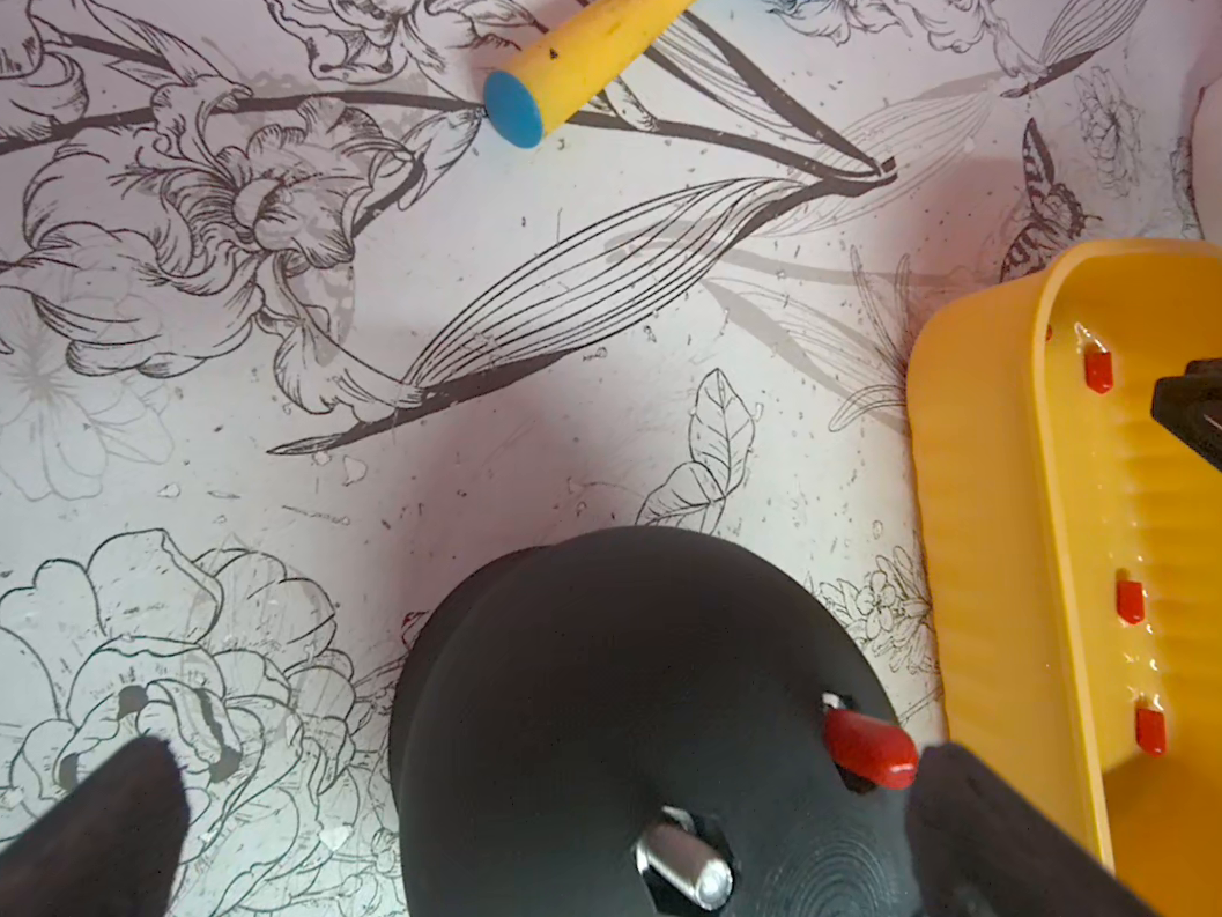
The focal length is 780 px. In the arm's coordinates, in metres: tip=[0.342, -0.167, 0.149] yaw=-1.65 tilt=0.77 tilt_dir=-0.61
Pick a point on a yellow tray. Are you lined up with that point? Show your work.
Yellow tray: pixel (1046, 680)
Where the gripper would land if it went straight down: (337, 623)
Offset right in the image ≈ 0.223 m
Offset up in the image ≈ -0.025 m
Image right, in the arm's axes = (cos(yaw), sin(yaw)) = (cos(-1.65), sin(-1.65)) = (-0.079, -0.997)
Image up, in the arm's axes = (-sin(yaw), cos(yaw)) = (0.997, -0.079)
Move = offset right × image right + offset up × image up = 0.223 × (-0.079, -0.997) + (-0.025) × (0.997, -0.079) = (-0.043, -0.220) m
Goal = tip + move = (0.342, -0.167) + (-0.043, -0.220) = (0.299, -0.387) m
Distance to move = √((-0.043)² + (-0.220)²) = 0.224 m
Lined up (within 0.02 m)? 0.224 ≥ 0.02, so no
